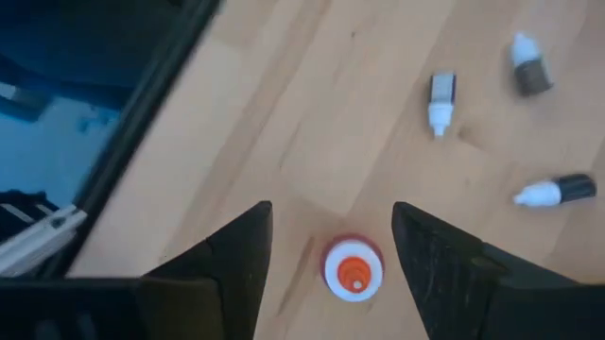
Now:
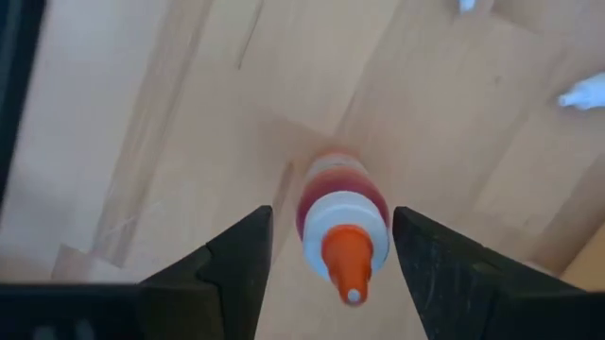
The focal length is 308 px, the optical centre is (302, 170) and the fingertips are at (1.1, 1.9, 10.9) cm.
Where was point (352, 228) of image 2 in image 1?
[357, 258]
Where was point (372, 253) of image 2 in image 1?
[371, 273]
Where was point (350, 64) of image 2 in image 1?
[359, 168]
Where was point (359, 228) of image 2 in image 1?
[362, 259]
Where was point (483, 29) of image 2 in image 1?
[453, 149]
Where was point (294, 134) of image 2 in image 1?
[316, 214]
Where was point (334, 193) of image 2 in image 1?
[344, 241]
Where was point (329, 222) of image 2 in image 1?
[342, 255]
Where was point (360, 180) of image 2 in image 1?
[363, 237]
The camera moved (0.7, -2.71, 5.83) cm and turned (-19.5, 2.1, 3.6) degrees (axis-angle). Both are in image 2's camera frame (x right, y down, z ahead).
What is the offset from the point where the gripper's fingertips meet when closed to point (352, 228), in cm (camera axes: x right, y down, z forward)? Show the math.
Match in image 1: (357, 258)
Lens distortion: small
Corrected for the turn = (357, 258) rotated by (19.5, -2.1, -3.6) degrees = (346, 148)
Disparity in y = 148 - 228 = -80 px
Pixels from centre = 148 - 170 = -22 px
Depth = (focal length * move down - pixels from centre * move ahead) / disparity = (308 * (-2.71) - (-22) * 5.83) / (-80) = (-834.68 - (-128.26)) / (-80) = -706.42 / (-80) = 8.8 cm
Right of the camera = (x - centre x) * depth / focal length = (352 - 302) * 8.8 / 308 = 1.4 cm
Down from the camera = (y - centre y) * depth / focal length = (228 - 170) * 8.8 / 308 = 1.7 cm
Offset = (right, down, depth) - fingertips = (1.4, 1.7, 8.8) - (1.1, 1.9, 10.9) = (0.3, -0.2, -2.1) cm
Between the fingers? yes
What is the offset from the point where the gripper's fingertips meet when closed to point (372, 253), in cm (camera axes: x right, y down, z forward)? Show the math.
Match in image 1: (371, 273)
Lens distortion: small
Corrected for the turn = (371, 273) rotated by (19.5, -2.1, -3.6) degrees = (359, 160)
Disparity in y = 160 - 253 = -93 px
Pixels from centre = 160 - 170 = -10 px
Depth = (focal length * move down - pixels from centre * move ahead) / disparity = (308 * (-2.71) - (-10) * 5.83) / (-93) = (-834.68 - (-58.3)) / (-93) = -776.38 / (-93) = 8.3 cm
Right of the camera = (x - centre x) * depth / focal length = (372 - 302) * 8.3 / 308 = 1.9 cm
Down from the camera = (y - centre y) * depth / focal length = (253 - 170) * 8.3 / 308 = 2.2 cm
Offset = (right, down, depth) - fingertips = (1.9, 2.2, 8.3) - (1.1, 1.9, 10.9) = (0.8, 0.3, -2.6) cm
Between the fingers? maybe
